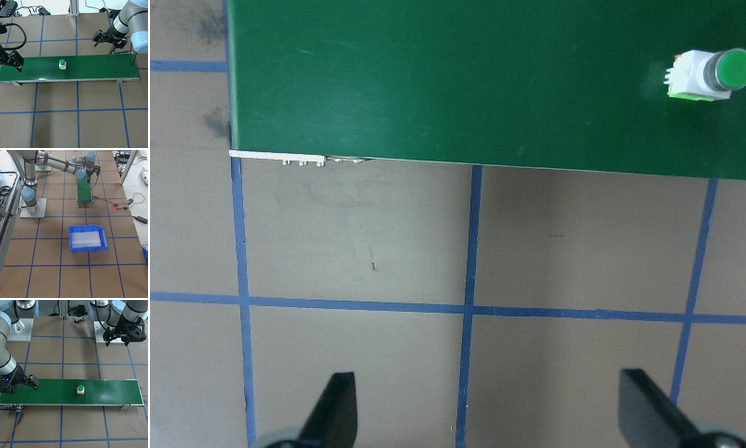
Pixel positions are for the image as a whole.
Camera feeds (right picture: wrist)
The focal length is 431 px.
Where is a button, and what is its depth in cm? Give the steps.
Pixel: (704, 74)
Endpoints: (704, 50), (706, 101)
Span in pixels = √((706 − 704)² + (101 − 50)²) = 51 px
Real span ≈ 3.6 cm
Distance from the camera = focal length × real span ÷ span in pixels = 431 × 3.6 ÷ 51 = 30.4 cm
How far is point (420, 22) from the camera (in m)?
0.34
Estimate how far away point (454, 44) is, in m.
0.34
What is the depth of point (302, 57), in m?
0.34
